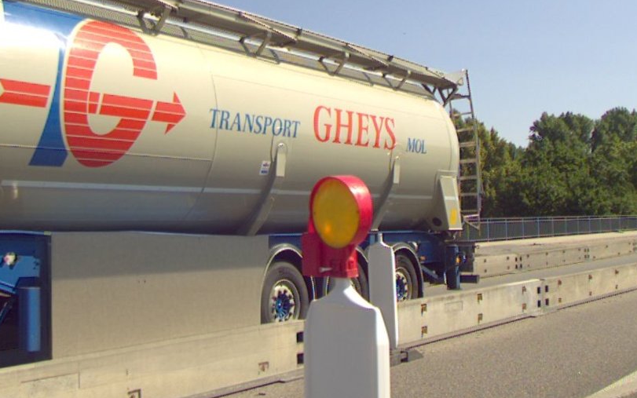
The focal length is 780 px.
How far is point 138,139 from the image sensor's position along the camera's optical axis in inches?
287

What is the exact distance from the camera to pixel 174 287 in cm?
749

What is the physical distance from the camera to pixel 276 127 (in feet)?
29.1

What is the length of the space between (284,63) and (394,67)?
305 cm

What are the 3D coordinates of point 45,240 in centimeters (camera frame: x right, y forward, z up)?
(-252, 698, -37)

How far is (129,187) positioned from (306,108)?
8.86ft

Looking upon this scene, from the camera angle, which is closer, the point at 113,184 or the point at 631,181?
the point at 113,184

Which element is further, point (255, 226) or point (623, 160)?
point (623, 160)

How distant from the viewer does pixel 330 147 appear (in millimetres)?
9757

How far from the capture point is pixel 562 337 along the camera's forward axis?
9.67 meters

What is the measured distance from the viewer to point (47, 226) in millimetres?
7122

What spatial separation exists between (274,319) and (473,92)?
6.35 meters

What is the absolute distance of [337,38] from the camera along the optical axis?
1022 centimetres

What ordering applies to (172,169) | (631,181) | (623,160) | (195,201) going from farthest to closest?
(623,160) → (631,181) → (195,201) → (172,169)

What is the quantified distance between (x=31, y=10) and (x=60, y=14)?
1.11ft

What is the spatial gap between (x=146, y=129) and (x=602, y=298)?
9.74m

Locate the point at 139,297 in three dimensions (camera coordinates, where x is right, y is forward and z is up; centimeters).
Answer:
(-168, 713, -89)

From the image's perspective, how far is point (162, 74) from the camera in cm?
754

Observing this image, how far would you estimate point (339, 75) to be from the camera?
10421 mm

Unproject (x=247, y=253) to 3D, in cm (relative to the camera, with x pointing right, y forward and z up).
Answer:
(-86, 928, -63)

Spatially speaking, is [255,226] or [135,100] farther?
[255,226]

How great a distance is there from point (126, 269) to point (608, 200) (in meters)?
61.6

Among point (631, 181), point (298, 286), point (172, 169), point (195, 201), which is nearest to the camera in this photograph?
point (172, 169)
